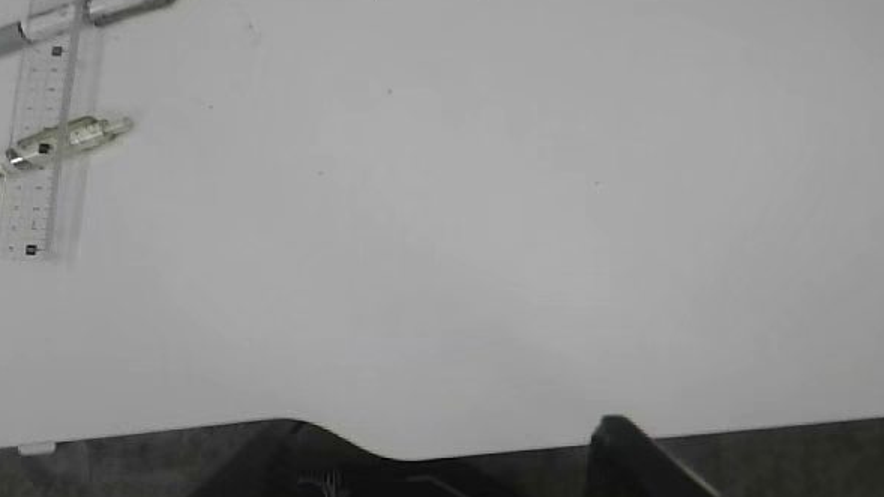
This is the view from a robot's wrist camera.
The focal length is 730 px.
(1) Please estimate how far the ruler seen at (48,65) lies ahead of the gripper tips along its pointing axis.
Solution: Roughly 28.4 cm ahead of the tips.
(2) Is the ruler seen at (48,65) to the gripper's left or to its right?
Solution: Left, as far as I can tell.
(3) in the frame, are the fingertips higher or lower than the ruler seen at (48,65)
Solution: The fingertips are lower in the frame.
